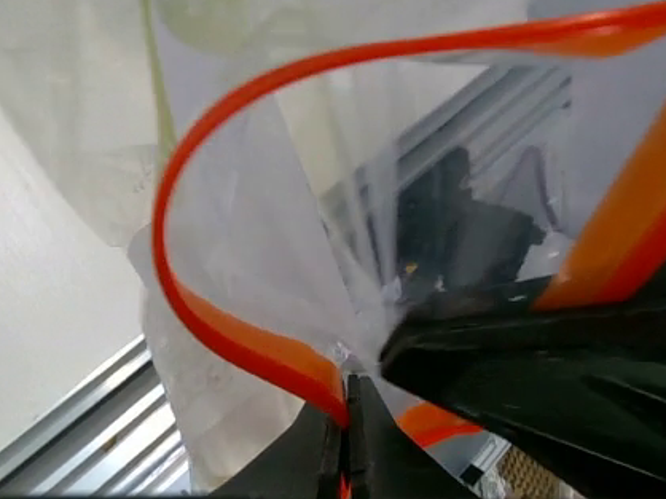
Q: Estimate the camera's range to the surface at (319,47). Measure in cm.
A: 43.8 centimeters
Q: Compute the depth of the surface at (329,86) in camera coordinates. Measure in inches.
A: 18.1 inches
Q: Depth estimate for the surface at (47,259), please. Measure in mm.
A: 370 millimeters
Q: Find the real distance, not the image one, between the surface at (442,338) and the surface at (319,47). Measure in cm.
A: 36.4 centimeters
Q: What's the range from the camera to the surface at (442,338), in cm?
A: 10.9 centimeters
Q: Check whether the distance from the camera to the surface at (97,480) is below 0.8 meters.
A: yes
